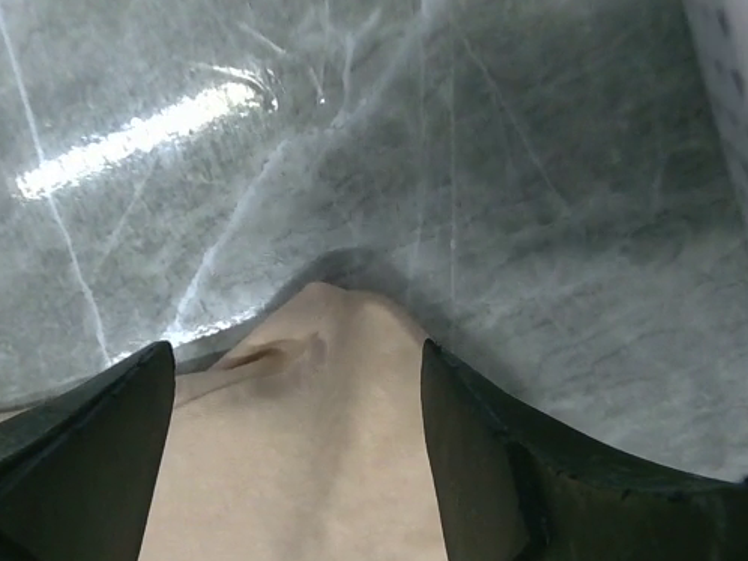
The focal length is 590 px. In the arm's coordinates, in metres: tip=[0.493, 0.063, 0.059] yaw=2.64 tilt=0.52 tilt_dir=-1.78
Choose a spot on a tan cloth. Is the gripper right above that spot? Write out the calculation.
Tan cloth: at (295, 525)
Spot straight below the gripper: (319, 296)
Offset right in the image ≈ -0.009 m
Offset up in the image ≈ -0.093 m
Image right, in the arm's axes = (cos(yaw), sin(yaw)) = (cos(2.64), sin(2.64)) = (-0.877, 0.481)
Image up, in the arm's axes = (-sin(yaw), cos(yaw)) = (-0.481, -0.877)
Move = offset right × image right + offset up × image up = -0.009 × (-0.877, 0.481) + (-0.093) × (-0.481, -0.877) = (0.053, 0.077) m
Target = tip + move = (0.493, 0.063) + (0.053, 0.077) = (0.546, 0.140) m
Length of the move = √(0.053² + 0.077²) = 0.093 m
Lined up (within 0.02 m)? 0.093 ≥ 0.02, so no
